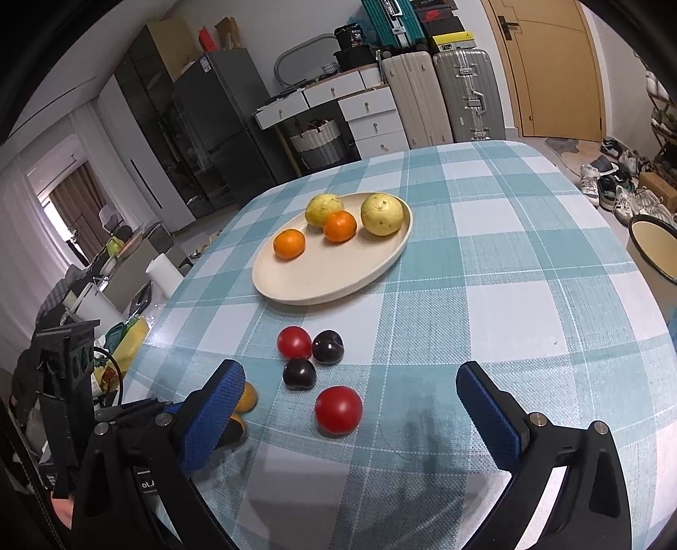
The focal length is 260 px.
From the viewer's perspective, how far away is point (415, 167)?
0.418 metres

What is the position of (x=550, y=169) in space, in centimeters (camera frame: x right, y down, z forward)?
(31.7, -19.6, 28.6)

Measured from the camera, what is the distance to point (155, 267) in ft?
1.750

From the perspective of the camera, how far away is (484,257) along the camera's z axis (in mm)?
222

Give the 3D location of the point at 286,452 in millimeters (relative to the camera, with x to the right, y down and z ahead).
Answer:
(-47, 117, 160)

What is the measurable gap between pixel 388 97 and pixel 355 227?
4.813 feet

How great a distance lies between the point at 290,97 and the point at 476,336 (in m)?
1.828

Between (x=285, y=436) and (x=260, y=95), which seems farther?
(x=260, y=95)

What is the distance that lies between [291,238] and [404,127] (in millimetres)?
1505

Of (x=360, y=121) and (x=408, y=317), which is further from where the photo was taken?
(x=360, y=121)

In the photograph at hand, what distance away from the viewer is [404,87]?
115.4 centimetres

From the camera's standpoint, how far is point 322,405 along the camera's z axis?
151 mm

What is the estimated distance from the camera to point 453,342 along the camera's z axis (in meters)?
0.178

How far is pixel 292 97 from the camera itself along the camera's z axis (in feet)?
4.363

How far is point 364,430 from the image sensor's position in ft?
0.514

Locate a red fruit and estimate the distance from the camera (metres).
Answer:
(339, 409), 0.146 metres

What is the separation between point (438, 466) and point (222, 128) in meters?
2.280

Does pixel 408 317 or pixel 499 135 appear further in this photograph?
pixel 499 135
